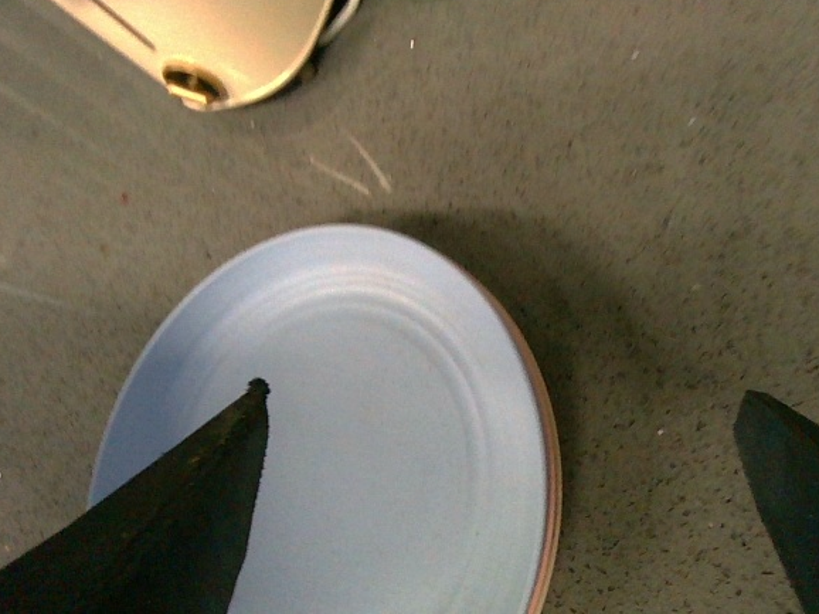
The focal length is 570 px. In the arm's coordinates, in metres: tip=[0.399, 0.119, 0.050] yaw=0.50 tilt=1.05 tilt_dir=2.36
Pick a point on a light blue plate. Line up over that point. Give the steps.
Light blue plate: at (407, 482)
Going straight down, the gripper lands at: (631, 487)
Offset right in the picture ≈ -0.088 m
Offset up in the picture ≈ 0.004 m
Picture right, in the arm's axes = (cos(yaw), sin(yaw)) = (cos(0.50), sin(0.50)) = (0.878, 0.479)
Picture up, in the arm's axes = (-sin(yaw), cos(yaw)) = (-0.479, 0.878)
Move = offset right · picture right + offset up · picture up = -0.088 · (0.878, 0.479) + 0.004 · (-0.479, 0.878) = (-0.079, -0.039) m
Goal = tip + move = (0.399, 0.119) + (-0.079, -0.039) = (0.320, 0.080) m
Length of the move = √((-0.079)² + (-0.039)²) = 0.088 m
Lined up already (within 0.02 m)? 0.088 ≥ 0.02, so no
